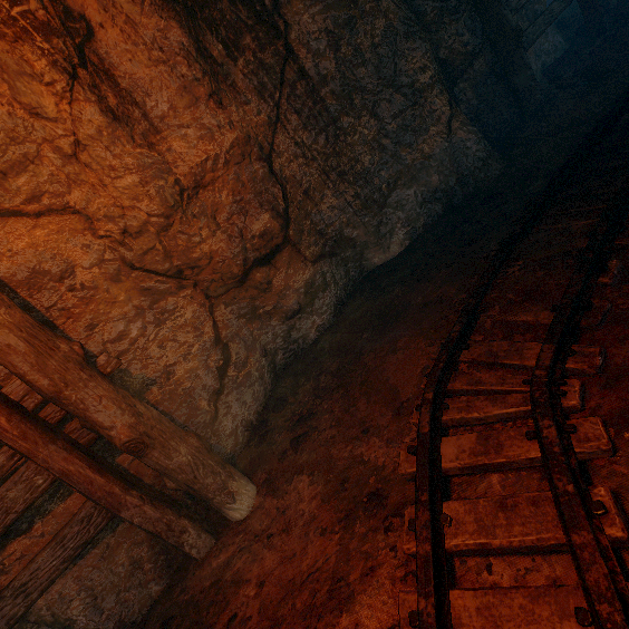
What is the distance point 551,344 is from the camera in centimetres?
224

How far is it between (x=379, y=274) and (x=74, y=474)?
3.86 meters

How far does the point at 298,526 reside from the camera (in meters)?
2.82

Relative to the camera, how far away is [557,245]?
2.94 meters

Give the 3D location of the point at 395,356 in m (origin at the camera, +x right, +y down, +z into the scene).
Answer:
(0.77, 0.39, 3.39)

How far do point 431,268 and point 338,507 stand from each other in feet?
8.94

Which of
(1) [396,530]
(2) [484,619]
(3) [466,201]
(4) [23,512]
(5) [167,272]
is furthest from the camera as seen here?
(3) [466,201]

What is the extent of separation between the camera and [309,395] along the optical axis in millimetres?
3932

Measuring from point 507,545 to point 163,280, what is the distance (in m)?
3.35

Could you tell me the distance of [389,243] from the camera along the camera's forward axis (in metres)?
5.02

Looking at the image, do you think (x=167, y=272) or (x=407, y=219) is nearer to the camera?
(x=167, y=272)

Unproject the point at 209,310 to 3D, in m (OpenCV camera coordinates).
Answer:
(-1.16, -0.05, 3.97)

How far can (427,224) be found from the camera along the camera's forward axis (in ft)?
16.5

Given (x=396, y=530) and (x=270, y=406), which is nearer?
(x=396, y=530)

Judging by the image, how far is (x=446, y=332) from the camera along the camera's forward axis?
3077mm

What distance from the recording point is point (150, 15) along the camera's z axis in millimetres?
2909

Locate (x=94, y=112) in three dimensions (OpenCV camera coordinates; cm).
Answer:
(-172, -158, 275)

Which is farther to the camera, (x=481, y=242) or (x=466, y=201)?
(x=466, y=201)

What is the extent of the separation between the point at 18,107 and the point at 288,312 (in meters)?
3.05

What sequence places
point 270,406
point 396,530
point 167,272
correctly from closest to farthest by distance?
point 396,530
point 167,272
point 270,406

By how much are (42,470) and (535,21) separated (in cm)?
846

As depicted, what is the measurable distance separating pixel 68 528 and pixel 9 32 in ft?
11.7

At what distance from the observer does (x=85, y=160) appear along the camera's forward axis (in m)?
2.88
